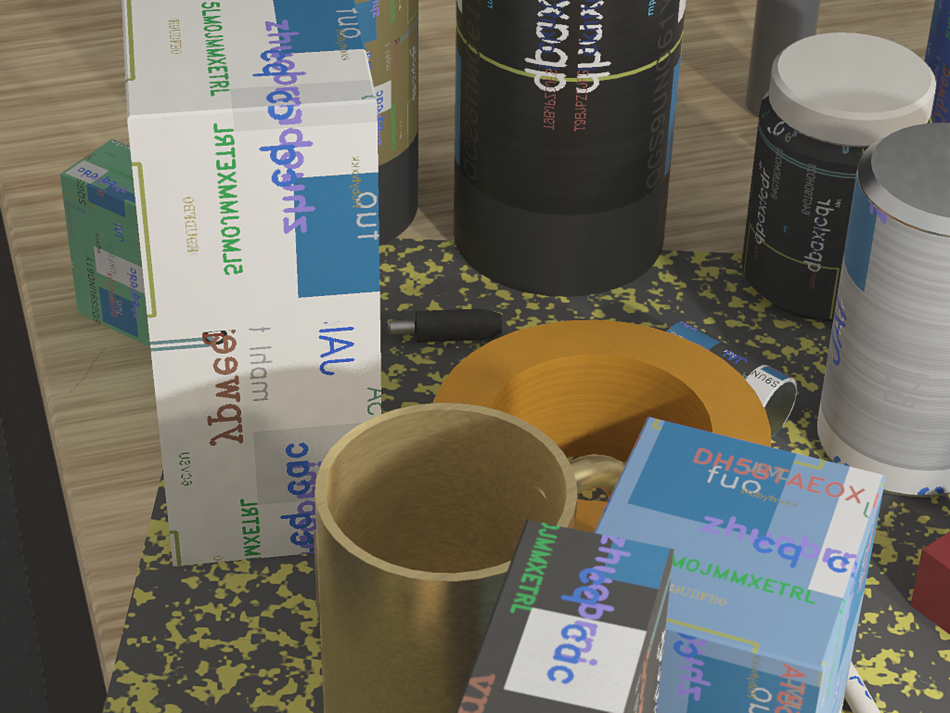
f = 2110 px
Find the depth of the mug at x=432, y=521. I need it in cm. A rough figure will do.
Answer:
65
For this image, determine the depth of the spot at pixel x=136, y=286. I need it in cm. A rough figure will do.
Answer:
80
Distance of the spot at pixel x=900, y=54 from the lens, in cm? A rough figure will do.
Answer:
81
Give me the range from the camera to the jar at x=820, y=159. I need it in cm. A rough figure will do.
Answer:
79
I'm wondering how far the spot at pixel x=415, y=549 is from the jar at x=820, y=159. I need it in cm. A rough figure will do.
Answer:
24
